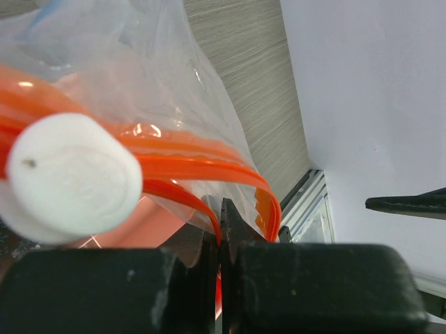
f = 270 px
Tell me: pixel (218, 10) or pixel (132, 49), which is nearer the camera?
pixel (132, 49)

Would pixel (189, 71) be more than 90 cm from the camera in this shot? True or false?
False.

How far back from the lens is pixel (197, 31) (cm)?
38

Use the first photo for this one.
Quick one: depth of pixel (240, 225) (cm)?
10

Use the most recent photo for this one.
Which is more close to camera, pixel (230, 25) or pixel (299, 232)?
pixel (230, 25)

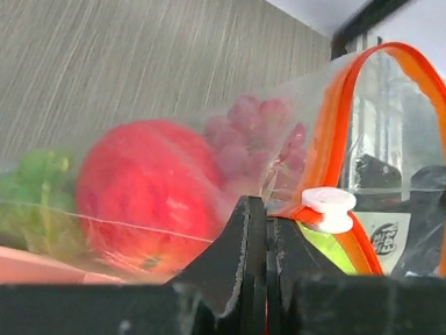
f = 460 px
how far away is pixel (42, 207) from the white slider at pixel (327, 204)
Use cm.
17

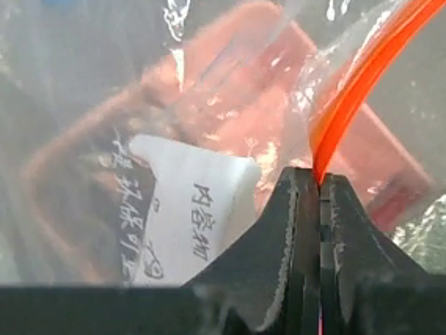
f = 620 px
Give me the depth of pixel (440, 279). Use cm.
3

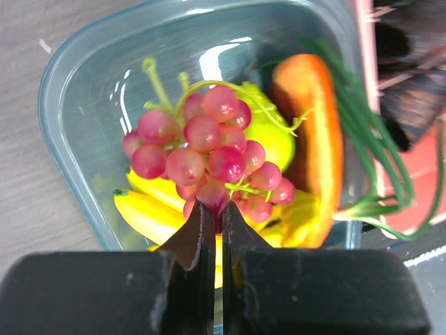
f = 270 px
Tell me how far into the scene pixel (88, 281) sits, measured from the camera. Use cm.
3

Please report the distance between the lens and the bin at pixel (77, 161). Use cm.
21

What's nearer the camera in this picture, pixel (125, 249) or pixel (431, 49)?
pixel (431, 49)

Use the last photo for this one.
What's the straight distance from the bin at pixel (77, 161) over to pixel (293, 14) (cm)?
20

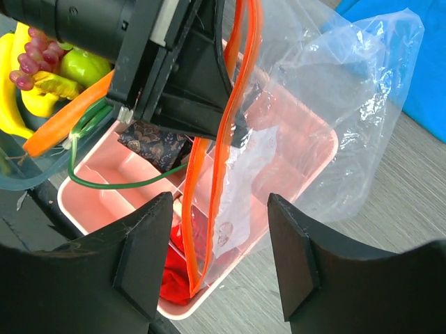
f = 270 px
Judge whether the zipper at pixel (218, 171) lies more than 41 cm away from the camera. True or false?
False.

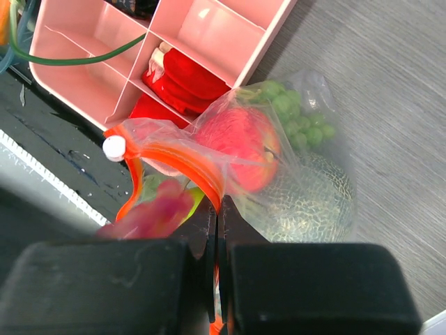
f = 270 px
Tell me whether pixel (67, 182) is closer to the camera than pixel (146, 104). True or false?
False.

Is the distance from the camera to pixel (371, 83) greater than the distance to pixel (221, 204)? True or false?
True.

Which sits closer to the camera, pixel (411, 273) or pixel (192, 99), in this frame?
pixel (192, 99)

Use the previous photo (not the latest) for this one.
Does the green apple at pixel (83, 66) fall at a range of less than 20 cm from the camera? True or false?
False.

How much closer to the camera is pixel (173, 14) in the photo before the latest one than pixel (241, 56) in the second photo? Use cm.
39

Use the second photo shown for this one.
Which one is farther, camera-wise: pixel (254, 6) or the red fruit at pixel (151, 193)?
pixel (254, 6)

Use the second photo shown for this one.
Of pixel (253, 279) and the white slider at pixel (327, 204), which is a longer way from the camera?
white slider at pixel (327, 204)

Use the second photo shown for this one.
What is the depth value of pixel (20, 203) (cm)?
26

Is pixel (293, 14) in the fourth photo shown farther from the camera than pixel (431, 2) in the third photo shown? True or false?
True.

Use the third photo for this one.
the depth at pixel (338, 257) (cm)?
9

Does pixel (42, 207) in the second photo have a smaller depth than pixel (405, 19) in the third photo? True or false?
False.

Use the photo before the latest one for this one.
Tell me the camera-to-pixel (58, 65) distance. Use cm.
37

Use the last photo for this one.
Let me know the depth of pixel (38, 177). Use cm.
49

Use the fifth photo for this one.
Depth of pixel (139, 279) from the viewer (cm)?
9

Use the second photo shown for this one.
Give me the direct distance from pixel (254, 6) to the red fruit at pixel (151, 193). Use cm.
40

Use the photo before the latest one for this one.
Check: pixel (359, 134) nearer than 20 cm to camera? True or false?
False.

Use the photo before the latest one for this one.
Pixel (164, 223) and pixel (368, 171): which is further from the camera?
pixel (368, 171)

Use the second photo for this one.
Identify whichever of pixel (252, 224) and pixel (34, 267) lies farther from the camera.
pixel (34, 267)

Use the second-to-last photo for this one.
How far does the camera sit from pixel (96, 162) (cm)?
37

